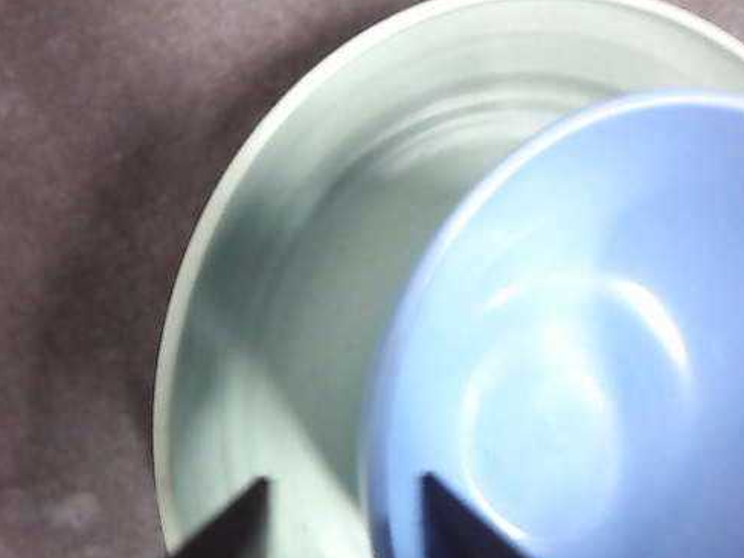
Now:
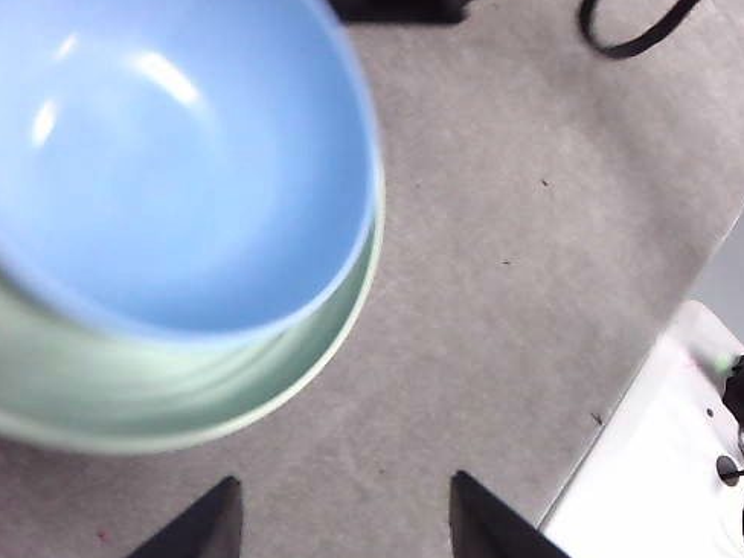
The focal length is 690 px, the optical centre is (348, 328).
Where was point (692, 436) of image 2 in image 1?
out of view
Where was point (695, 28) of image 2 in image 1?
out of view
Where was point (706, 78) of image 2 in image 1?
out of view
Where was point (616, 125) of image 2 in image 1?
out of view
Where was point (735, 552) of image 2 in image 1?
out of view
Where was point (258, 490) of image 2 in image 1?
out of view
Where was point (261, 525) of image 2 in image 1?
out of view
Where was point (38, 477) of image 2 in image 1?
out of view
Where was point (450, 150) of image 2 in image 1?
out of view
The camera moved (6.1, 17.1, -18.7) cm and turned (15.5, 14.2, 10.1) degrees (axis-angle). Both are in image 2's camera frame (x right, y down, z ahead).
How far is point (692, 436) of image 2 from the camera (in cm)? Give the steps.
In image 1: out of view, so can't triangulate
Depth by eye ≈ 44.4 cm
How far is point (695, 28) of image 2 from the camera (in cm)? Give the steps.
In image 1: out of view, so can't triangulate
Depth by eye ≈ 65.9 cm
